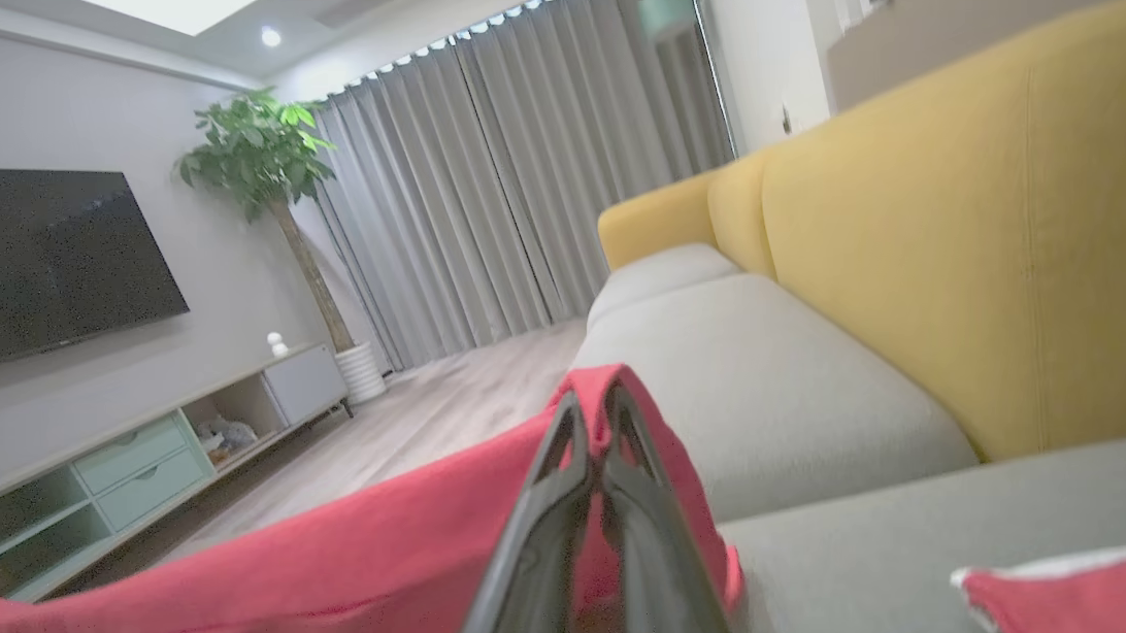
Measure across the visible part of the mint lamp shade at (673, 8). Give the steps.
Real size ≈ 28.9 cm
Opposite edges: (640, 19), (693, 2)
Size in the image = √((693 − 640)² + (19 − 2)²) = 56 px
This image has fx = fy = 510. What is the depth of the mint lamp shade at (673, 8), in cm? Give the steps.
Distance = focal length × real size ÷ size in the image = 510 × 28.9 ÷ 56 = 263.2 cm
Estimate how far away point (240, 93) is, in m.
3.30
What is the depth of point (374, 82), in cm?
347.0
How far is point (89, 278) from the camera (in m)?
2.05
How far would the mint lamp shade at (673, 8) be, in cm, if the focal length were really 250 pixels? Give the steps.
Distance = focal length × real size ÷ size in the image = 250 × 28.9 ÷ 56 = 129.0 cm
